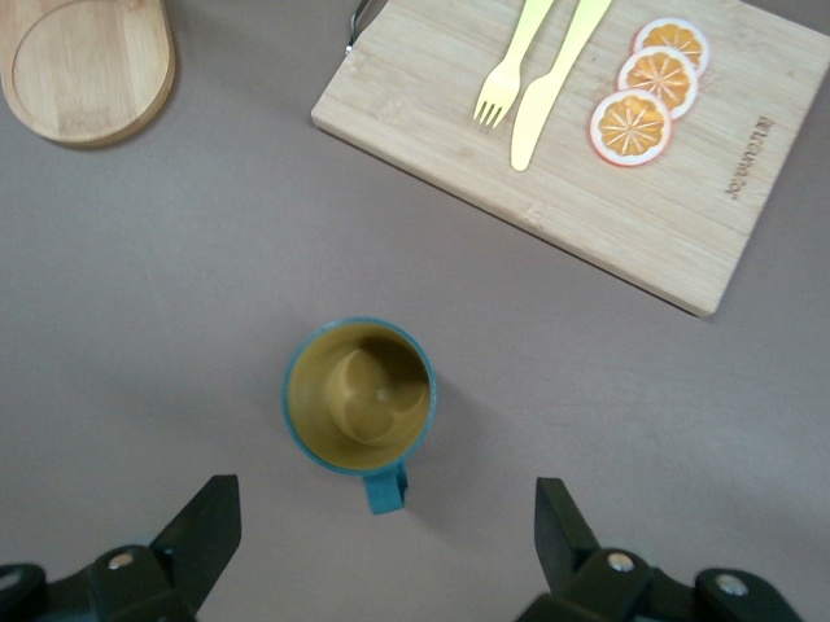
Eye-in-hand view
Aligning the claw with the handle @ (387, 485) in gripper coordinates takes 0.007 m left and 0.036 m down.
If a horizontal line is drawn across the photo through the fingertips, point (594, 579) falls below it.
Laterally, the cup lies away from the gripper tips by 0.033 m left.
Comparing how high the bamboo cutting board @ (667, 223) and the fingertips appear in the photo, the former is higher.
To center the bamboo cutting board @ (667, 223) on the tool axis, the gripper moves 0.188 m right and 0.112 m up.
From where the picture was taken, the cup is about 0.358 m away.
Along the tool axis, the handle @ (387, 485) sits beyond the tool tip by 0.100 m.
